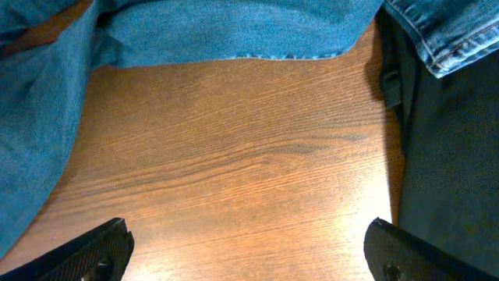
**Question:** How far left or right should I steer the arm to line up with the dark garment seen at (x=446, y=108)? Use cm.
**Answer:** The off-center distance of the dark garment seen at (x=446, y=108) from the gripper centerline is 16.5 cm to the right.

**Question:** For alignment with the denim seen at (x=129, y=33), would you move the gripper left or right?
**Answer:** To reach the denim seen at (x=129, y=33), the hand has to go left.

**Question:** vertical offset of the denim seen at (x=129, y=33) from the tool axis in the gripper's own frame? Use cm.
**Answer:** The up/down move of the end effector in its own frame that lines it up with the denim seen at (x=129, y=33) is 6.3 cm up.

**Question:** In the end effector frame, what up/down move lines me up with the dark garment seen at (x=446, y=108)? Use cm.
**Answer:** The up/down offset of the dark garment seen at (x=446, y=108) from the tool axis, in the end effector's frame, is 0.9 cm up.

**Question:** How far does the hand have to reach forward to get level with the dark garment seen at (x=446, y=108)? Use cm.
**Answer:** Along the gripper's pointing direction, the dark garment seen at (x=446, y=108) lies ahead of the fingertips by 13.0 cm.

